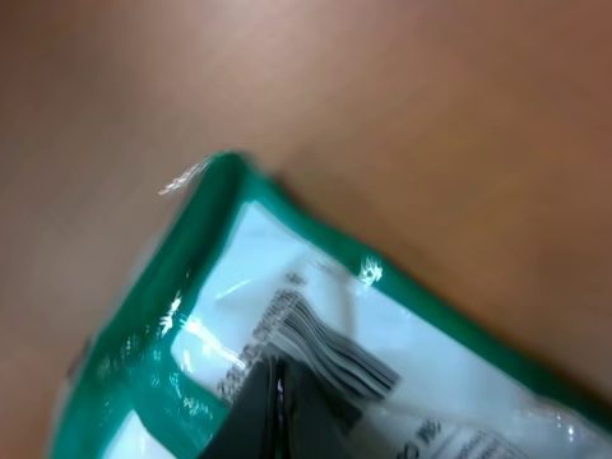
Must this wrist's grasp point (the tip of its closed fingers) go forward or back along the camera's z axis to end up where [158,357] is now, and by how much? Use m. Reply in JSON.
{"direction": "forward", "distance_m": 0.018}

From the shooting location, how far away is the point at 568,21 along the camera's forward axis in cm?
8.4

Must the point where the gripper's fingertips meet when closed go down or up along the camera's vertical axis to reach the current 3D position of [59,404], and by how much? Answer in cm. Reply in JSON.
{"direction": "down", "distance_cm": 2.1}

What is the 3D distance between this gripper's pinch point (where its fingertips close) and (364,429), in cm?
2.6

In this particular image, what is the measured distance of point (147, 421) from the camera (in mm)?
115

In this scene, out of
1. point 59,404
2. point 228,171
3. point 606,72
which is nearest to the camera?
point 606,72

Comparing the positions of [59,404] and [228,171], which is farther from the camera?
[59,404]

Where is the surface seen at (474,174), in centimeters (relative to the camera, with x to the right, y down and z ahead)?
(3.6, -1.2, 9.1)

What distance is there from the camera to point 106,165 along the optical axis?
113 millimetres

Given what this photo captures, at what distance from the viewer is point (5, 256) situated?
12.5 centimetres

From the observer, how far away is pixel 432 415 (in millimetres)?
99

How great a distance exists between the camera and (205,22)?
3.97 inches

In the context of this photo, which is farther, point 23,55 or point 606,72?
point 23,55

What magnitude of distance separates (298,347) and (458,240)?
0.151 ft

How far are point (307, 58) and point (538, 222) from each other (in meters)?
0.062

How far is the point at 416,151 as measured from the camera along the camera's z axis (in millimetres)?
93

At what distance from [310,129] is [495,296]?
56 mm

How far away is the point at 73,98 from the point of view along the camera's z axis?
0.113 m

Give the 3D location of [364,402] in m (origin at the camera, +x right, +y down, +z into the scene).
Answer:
(0.014, 0.042, 0.102)

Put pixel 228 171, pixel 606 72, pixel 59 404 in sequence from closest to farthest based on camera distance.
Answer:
pixel 606 72
pixel 228 171
pixel 59 404

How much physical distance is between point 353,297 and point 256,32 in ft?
0.223

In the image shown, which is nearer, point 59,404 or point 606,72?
point 606,72

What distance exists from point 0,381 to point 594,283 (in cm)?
17.2

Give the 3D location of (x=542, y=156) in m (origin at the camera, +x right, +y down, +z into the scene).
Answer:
(0.048, -0.015, 0.087)

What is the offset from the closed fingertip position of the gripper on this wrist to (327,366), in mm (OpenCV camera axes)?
(11, -1, 8)

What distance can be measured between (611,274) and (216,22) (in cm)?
10.4

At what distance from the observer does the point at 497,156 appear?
8.9 centimetres
